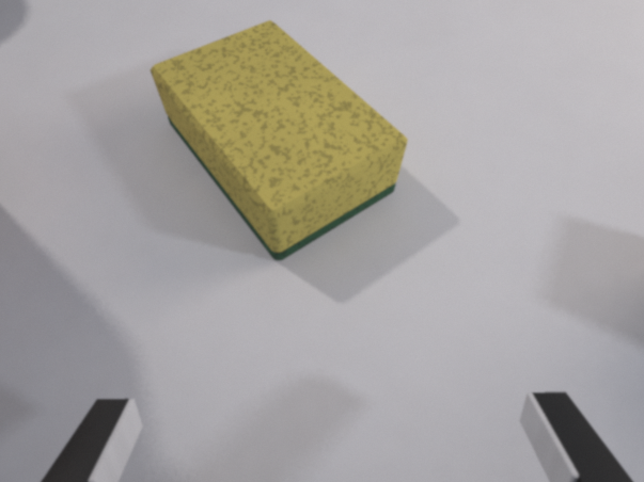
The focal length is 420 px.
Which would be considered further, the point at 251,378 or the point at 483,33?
the point at 483,33

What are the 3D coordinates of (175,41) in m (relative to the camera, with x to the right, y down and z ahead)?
(-0.088, -0.120, 0.249)

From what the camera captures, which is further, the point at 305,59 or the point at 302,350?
the point at 305,59

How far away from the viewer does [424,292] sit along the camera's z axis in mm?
167

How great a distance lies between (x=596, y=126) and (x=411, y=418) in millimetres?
181

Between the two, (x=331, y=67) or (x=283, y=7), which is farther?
(x=283, y=7)

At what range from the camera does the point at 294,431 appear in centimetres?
14.0

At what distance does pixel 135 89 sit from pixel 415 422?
0.213 metres

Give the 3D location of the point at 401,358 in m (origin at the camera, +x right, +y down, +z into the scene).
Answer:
(0.029, 0.043, 0.153)

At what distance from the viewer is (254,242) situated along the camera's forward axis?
17.7 centimetres

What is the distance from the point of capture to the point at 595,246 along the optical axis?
7.11 inches

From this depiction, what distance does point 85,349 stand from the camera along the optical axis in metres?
0.152

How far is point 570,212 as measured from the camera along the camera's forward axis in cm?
19.0

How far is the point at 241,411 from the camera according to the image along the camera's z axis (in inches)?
5.62

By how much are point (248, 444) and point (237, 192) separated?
9.0cm

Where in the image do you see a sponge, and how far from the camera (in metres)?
[280, 134], 0.164 metres

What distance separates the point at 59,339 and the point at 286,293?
3.34 inches

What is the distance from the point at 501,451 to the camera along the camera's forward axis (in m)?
0.139
